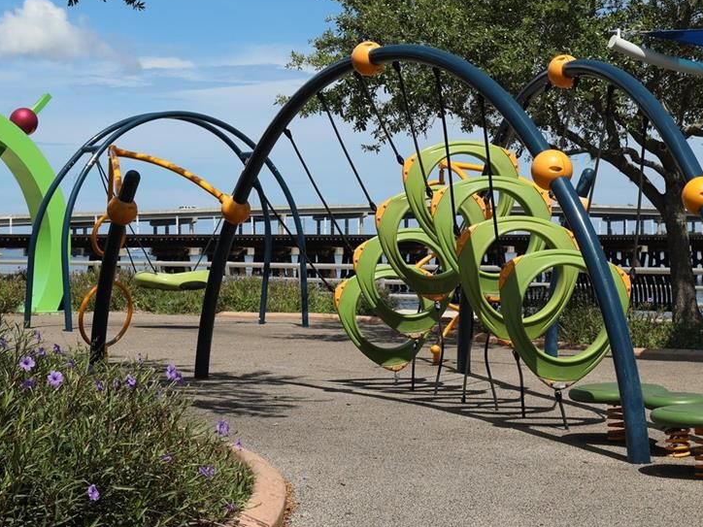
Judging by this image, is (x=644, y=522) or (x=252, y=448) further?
(x=252, y=448)

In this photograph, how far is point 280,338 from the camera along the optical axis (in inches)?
678

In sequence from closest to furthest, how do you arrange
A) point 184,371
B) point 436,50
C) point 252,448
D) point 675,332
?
point 252,448 → point 436,50 → point 184,371 → point 675,332

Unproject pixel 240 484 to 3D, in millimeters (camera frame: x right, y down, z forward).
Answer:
(-607, 1208, 6227)

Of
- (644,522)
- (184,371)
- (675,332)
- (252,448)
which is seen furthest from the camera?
(675,332)

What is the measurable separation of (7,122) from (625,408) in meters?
16.9

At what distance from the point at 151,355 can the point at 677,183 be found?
920 centimetres

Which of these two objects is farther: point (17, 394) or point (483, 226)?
point (483, 226)

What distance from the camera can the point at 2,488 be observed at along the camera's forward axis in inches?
181

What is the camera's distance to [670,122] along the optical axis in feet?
27.5

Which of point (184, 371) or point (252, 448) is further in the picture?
point (184, 371)

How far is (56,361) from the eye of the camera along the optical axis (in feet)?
21.9

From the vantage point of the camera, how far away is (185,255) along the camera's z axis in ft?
206

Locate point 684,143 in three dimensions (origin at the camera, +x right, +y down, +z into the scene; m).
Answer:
(2.44, -0.88, 8.36)

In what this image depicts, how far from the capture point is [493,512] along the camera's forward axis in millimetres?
6274

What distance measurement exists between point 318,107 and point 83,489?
1503 centimetres

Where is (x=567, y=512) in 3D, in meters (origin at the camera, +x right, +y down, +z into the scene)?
(1.18, 1.37, 6.28)

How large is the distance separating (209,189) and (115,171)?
1.84 metres

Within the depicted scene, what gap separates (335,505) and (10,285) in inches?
669

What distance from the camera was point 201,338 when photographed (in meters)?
12.1

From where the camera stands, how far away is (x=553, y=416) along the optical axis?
9.81 meters

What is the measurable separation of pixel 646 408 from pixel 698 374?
180 inches

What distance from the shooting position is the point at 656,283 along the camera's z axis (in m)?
18.0
